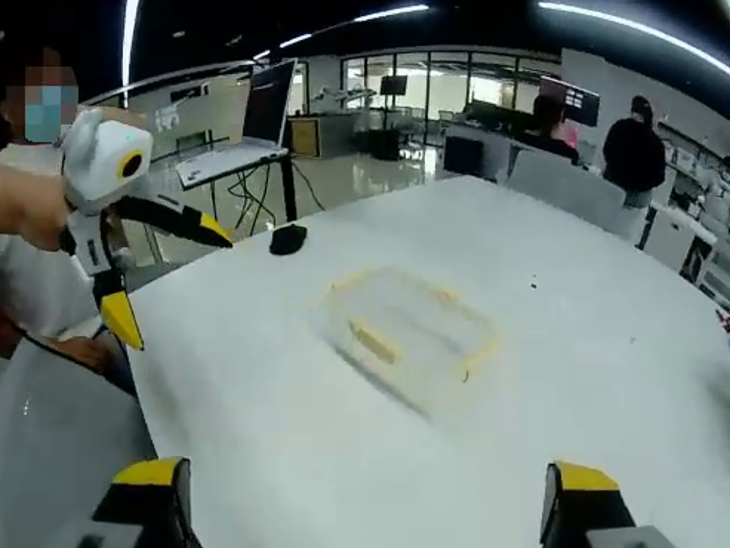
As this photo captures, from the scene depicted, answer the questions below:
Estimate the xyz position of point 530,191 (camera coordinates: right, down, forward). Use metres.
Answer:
(0.605, -0.318, 1.009)

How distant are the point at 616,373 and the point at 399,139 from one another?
16.298ft

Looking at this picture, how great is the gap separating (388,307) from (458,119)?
494.8cm

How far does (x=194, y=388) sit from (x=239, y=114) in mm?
5890

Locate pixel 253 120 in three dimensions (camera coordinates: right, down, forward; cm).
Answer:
(-32.9, -47.4, 82.5)

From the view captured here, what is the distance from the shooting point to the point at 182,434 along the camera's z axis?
0.25 m

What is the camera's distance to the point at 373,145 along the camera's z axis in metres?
4.88

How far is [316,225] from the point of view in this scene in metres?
0.68

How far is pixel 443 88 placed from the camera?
4.70 meters

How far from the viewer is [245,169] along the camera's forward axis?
0.69 m

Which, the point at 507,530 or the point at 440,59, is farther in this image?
the point at 440,59

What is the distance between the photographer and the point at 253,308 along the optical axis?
1.425 ft

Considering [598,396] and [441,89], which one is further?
[441,89]

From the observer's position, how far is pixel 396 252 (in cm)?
57.8

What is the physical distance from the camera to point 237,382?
320mm

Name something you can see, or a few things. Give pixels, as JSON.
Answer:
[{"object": "grey chair", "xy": [64, 453]}]

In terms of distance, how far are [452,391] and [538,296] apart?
0.879ft

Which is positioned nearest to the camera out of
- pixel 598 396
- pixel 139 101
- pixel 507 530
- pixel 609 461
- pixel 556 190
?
pixel 507 530
